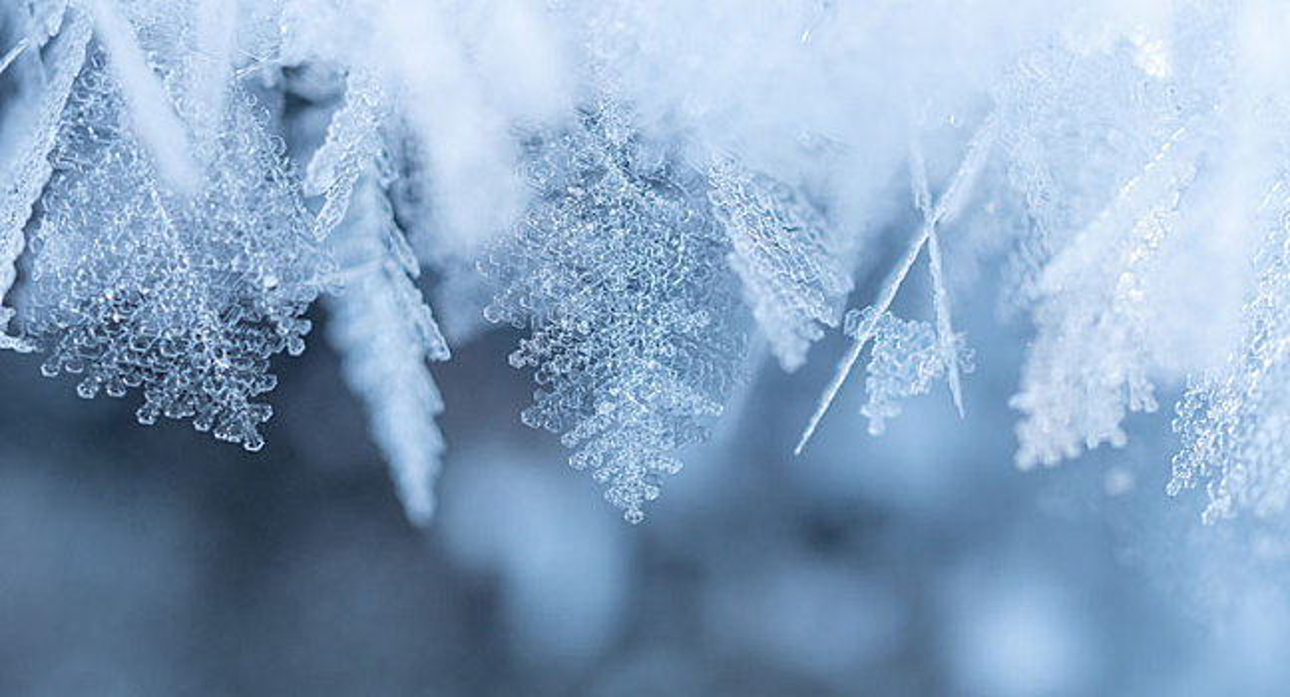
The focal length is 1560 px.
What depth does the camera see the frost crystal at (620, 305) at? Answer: Around 5.4 centimetres.
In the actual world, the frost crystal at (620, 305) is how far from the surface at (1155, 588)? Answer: ~2.7 centimetres
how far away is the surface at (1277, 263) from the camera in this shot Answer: I'd say 5.2 centimetres.
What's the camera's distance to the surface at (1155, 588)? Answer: Around 6.4 centimetres.
